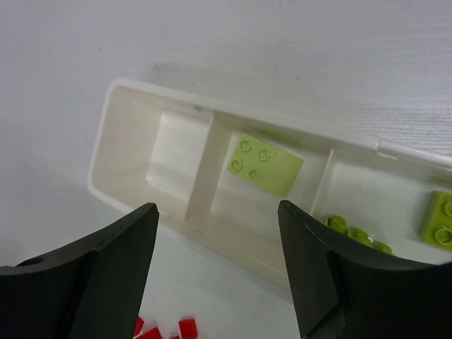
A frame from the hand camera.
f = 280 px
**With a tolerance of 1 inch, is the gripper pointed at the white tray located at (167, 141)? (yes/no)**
no

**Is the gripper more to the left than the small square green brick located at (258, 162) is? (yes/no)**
yes

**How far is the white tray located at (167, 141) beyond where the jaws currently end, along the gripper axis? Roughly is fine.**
0.11 meters

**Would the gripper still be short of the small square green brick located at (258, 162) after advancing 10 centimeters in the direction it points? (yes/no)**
no

